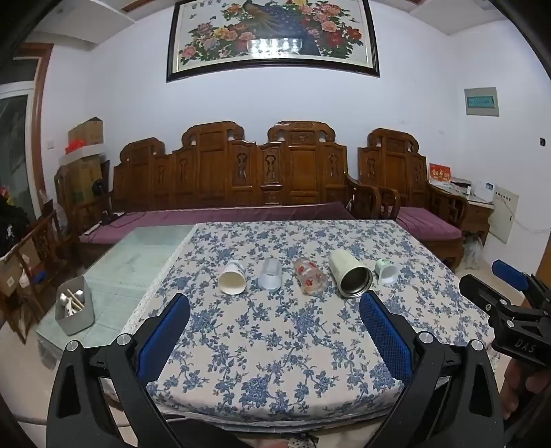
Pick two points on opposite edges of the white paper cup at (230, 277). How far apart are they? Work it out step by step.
Actual size ≈ 7.0 cm
Edge pixels: (218, 277), (246, 277)
Apparent size = 246 − 218 = 28 px
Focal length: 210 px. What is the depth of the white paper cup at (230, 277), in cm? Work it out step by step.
Distance = focal length × actual size / apparent size = 210 × 7.0 / 28 = 52.5 cm
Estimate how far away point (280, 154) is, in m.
1.555
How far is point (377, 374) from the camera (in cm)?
29.6
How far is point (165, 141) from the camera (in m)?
1.545
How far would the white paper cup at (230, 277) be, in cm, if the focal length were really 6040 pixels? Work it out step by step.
Distance = focal length × actual size / apparent size = 6040 × 7.0 / 28 = 1510.0 cm
